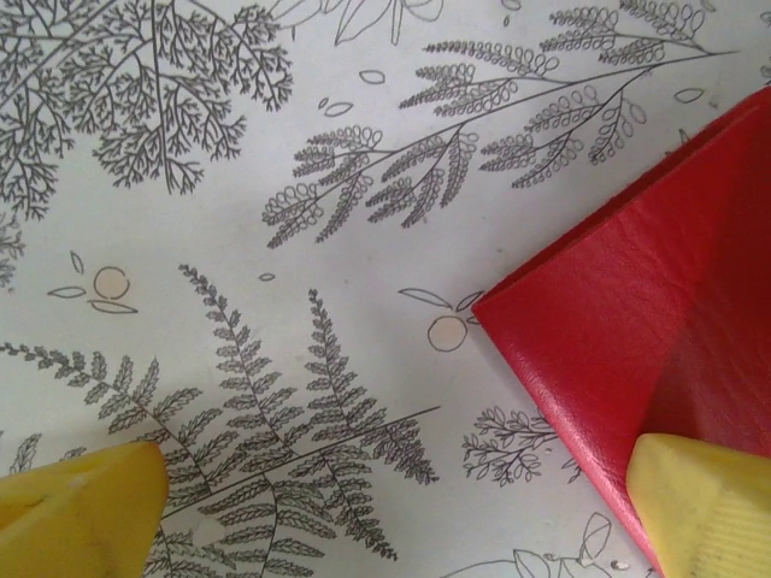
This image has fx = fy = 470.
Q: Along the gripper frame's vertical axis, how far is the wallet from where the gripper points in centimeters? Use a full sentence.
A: In the wrist camera image, the vertical offset of the wallet from the gripper's pointing line is 2.6 cm up.
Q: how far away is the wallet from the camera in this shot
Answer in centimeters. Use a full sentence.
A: The z-distance from the camera to the wallet is 9.0 cm.
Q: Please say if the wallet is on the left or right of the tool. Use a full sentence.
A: To bring the tool in line with the wallet, nudge it right.
